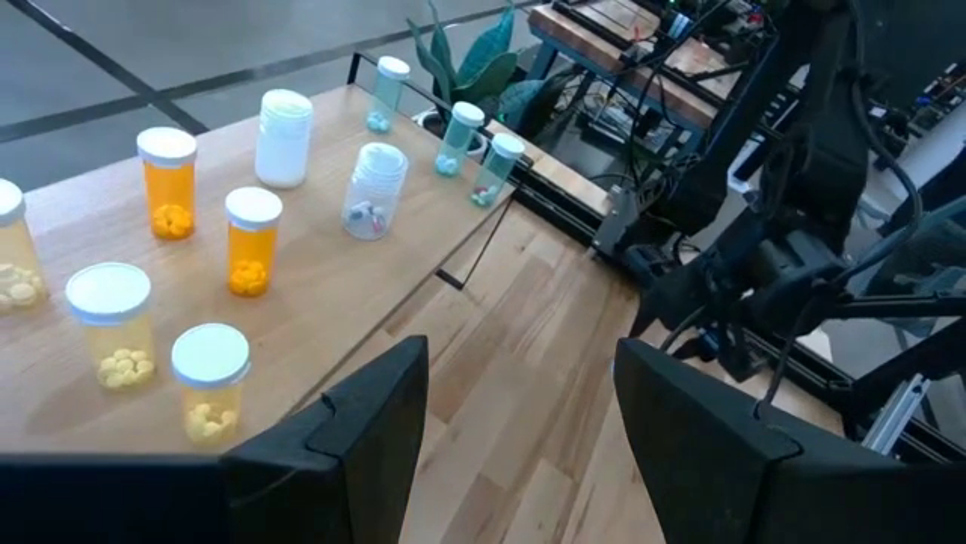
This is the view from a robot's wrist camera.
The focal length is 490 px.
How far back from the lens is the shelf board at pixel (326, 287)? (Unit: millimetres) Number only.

303

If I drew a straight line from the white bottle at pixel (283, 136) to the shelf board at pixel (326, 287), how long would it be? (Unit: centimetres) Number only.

11.0

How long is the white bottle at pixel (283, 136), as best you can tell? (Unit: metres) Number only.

0.067

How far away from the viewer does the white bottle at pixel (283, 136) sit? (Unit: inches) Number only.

12.8

